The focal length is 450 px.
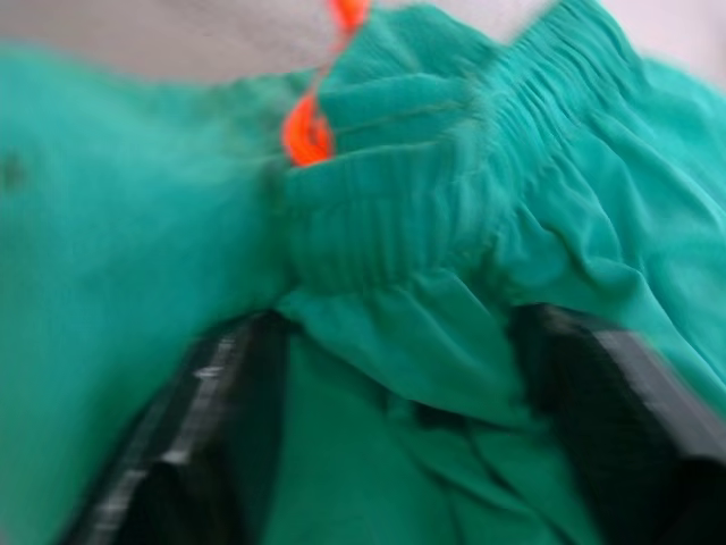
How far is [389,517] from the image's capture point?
0.08 meters

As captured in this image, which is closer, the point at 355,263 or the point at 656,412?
the point at 656,412

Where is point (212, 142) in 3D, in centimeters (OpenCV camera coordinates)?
(-3.2, -2.8, 9.5)

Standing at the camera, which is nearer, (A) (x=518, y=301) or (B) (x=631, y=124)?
(A) (x=518, y=301)

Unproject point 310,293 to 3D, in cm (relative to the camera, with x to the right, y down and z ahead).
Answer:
(-1.0, 0.5, 8.9)

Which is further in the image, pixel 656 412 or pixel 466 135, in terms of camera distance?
pixel 466 135

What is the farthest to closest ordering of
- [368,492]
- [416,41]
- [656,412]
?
1. [416,41]
2. [368,492]
3. [656,412]

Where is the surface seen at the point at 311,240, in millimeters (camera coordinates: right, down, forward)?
(-10, -6, 87)

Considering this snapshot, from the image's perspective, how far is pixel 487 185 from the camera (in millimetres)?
97

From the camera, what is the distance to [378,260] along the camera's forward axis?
0.09m

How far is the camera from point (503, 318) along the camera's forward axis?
97mm

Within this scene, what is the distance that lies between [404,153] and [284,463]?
0.06 m

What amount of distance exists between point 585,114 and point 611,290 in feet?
0.19

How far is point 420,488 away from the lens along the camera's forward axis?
0.08 metres

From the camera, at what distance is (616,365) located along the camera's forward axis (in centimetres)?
6.8

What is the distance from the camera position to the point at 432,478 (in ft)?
0.28

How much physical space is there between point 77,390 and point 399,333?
2.20 inches

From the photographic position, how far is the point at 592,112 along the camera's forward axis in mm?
131

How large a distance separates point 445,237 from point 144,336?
2.35 inches

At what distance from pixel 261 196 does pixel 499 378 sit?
0.199ft

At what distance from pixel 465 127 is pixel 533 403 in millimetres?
58

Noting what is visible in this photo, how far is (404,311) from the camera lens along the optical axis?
87 millimetres

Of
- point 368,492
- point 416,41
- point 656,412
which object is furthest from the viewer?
point 416,41
